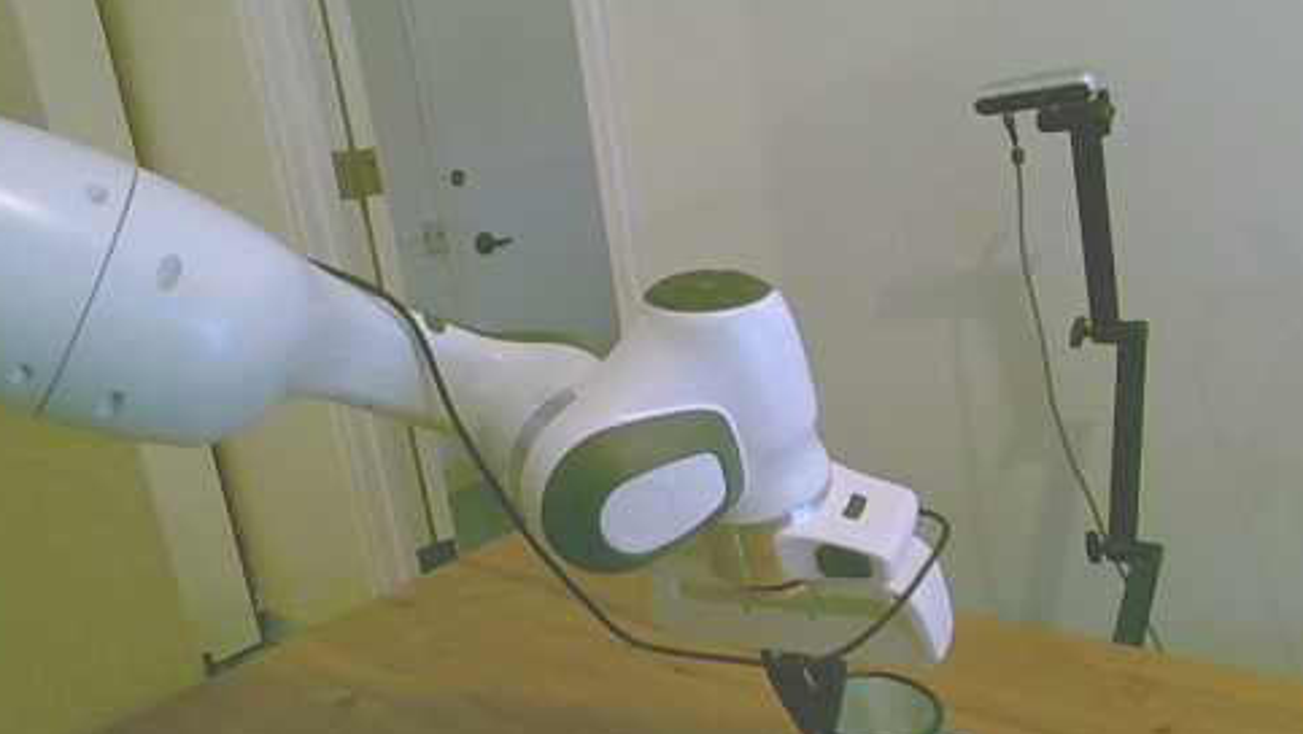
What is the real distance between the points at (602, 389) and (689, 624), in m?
0.223
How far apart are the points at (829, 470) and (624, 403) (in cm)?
14.2
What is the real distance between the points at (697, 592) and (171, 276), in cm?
38.6
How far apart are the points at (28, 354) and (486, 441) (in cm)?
25.5
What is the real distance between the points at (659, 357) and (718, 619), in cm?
21.9
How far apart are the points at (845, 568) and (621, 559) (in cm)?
13.5
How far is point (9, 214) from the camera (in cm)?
38.2
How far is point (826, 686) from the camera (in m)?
0.697
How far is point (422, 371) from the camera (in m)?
0.591
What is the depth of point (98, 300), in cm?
41.8
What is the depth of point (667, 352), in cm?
55.0
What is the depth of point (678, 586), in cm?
69.7
